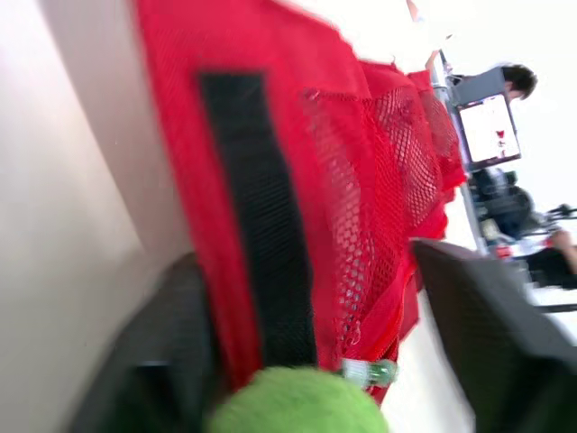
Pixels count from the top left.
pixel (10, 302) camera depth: 6.3 centimeters
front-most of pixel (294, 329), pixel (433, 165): pixel (294, 329)
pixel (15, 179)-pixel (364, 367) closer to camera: pixel (15, 179)
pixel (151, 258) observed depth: 8.2 centimeters
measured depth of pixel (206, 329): 7.7 centimeters
